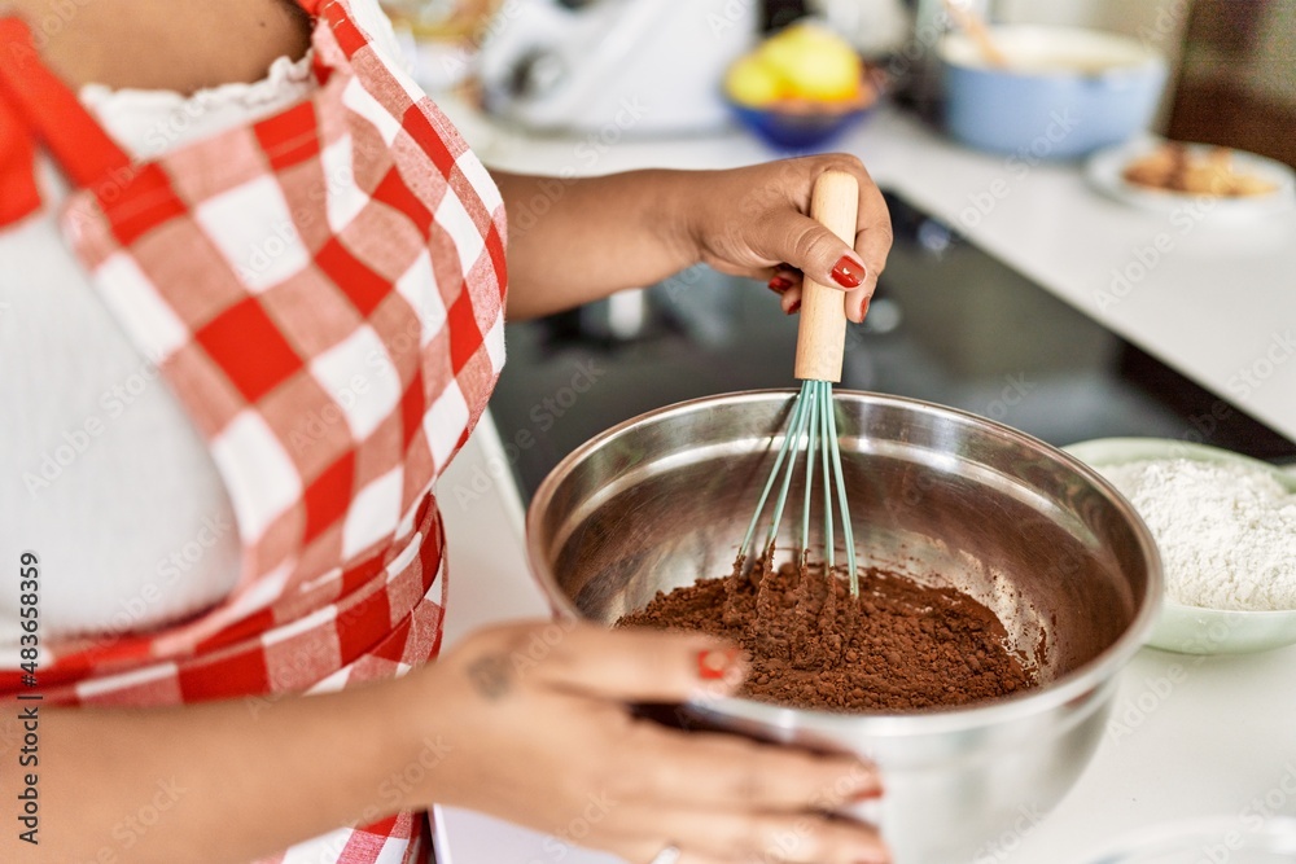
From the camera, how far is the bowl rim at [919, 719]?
I'd say 0.656 m.
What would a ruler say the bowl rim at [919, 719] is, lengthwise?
It's about 0.250 m long.
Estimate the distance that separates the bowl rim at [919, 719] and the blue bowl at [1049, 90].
~0.964 m
